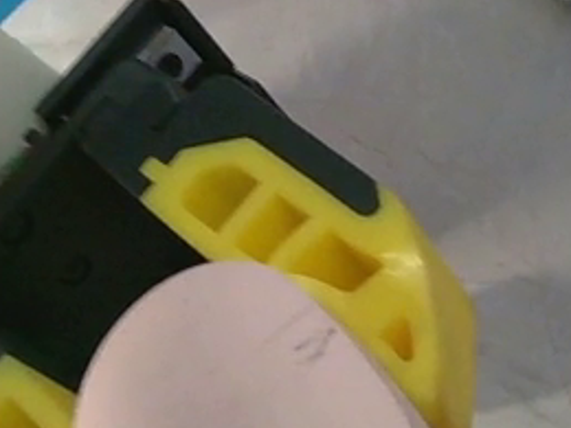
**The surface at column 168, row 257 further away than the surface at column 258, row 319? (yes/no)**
yes

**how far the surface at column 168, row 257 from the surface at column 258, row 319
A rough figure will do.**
64 mm

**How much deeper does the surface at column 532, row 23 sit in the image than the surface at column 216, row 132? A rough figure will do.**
303 mm

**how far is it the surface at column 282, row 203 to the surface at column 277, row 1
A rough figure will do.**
434 mm

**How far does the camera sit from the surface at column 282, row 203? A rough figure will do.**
134 mm

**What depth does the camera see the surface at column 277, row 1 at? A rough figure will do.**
549 mm

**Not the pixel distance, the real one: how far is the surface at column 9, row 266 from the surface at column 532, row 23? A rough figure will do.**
354 mm

